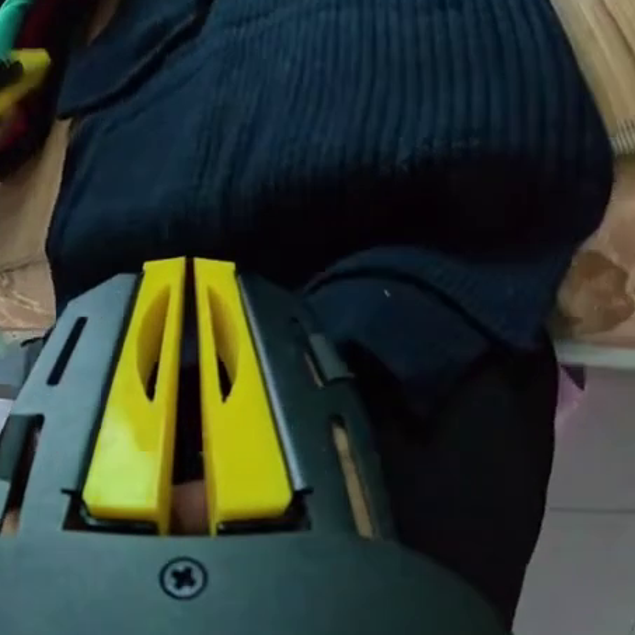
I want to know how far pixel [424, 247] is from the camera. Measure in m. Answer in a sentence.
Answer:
Pixel [424, 247] sits about 0.170 m away.
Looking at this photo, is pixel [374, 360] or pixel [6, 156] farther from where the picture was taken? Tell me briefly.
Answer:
Pixel [6, 156], I'd say.
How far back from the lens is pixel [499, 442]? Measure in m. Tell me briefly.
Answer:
0.136 m, roughly.
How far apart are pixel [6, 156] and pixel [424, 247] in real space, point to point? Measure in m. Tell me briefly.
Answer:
0.782 m
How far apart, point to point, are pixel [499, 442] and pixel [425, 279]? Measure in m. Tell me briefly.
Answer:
Estimated: 0.069 m.
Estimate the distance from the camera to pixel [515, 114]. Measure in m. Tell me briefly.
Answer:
Maybe 0.144 m.
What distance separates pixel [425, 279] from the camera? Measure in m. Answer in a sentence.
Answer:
It's 0.163 m away.
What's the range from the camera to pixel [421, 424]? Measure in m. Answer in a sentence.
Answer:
I'd estimate 0.145 m.
